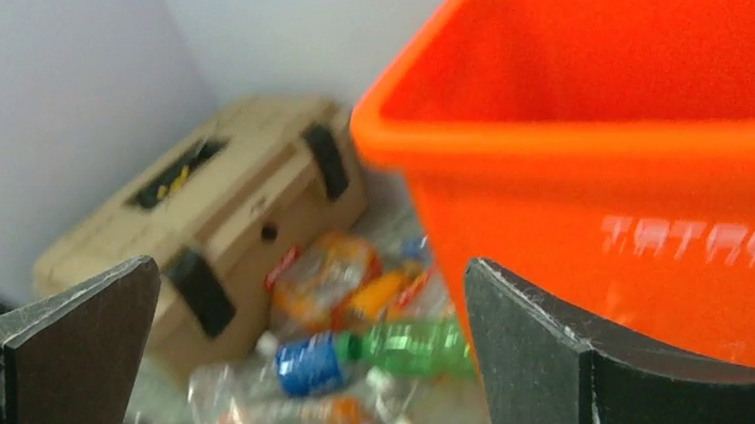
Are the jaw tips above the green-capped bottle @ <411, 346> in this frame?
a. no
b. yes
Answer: b
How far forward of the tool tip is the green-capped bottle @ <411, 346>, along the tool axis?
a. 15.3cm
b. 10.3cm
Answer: a
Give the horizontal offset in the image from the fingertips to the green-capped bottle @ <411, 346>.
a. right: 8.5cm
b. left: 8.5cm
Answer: a
